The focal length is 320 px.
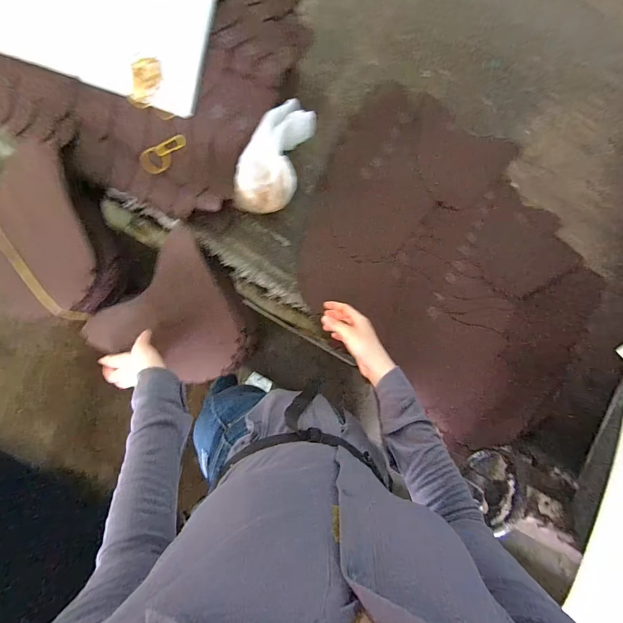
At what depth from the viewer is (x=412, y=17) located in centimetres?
71.3

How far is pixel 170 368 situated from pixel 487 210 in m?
0.73

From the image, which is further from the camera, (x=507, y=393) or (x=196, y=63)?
(x=507, y=393)

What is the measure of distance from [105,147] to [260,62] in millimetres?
338

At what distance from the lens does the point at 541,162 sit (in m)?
0.77

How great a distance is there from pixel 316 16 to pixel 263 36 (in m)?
0.15

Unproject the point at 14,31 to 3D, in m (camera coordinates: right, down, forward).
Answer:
(-0.464, -0.438, 0.502)

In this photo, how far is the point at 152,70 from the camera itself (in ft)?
1.80

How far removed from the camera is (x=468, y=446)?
0.65 metres

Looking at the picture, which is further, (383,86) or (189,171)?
(383,86)

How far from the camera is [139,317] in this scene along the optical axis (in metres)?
0.58

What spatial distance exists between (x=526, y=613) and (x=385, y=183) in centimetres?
67.6

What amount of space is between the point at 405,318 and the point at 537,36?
2.315 feet

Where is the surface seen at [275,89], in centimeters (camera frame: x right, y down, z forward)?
(-7.4, -46.0, 66.4)

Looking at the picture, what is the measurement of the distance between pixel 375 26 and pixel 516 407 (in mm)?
895

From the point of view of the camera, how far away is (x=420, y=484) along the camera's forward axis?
1.413 ft

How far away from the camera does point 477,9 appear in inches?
28.25

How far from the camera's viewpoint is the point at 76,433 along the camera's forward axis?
4.126 ft

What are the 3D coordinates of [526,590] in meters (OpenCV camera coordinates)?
(0.196, 0.254, 0.291)

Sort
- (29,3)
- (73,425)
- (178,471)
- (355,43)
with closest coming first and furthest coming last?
(178,471) → (29,3) → (355,43) → (73,425)

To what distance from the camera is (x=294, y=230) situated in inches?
26.42

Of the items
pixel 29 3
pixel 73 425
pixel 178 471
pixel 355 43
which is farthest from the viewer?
pixel 73 425

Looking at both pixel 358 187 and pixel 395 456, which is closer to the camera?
pixel 395 456
